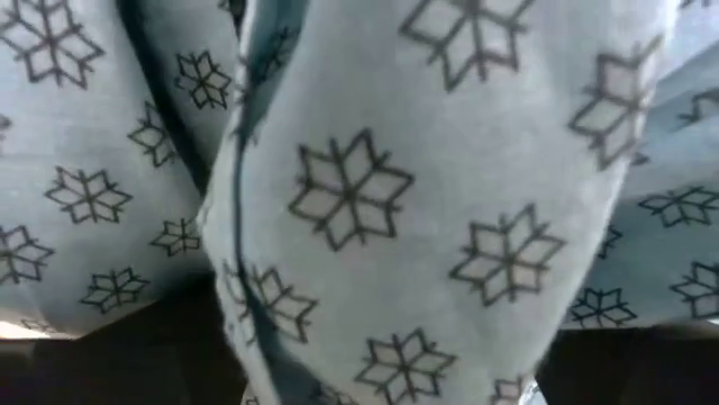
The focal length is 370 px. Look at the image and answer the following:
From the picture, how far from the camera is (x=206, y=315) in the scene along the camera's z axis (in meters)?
0.067

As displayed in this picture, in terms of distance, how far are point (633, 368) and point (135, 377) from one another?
77mm

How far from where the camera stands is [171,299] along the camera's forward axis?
0.071m

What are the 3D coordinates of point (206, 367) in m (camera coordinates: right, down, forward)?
(-0.028, 0.030, 0.067)

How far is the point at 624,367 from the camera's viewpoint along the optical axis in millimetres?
62

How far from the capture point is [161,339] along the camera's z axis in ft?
0.189

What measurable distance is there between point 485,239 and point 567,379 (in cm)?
5.1

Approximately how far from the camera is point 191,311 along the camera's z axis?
6.6 cm

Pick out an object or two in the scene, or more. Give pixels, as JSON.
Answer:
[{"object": "cloth", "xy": [371, 203]}]

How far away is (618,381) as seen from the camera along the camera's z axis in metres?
0.063

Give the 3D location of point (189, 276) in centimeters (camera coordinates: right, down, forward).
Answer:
(-3.6, 1.6, 7.8)

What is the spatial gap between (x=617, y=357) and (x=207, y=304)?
75 millimetres

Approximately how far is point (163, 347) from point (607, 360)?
0.248 ft

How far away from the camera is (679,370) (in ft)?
0.172

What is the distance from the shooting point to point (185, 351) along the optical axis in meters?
0.060
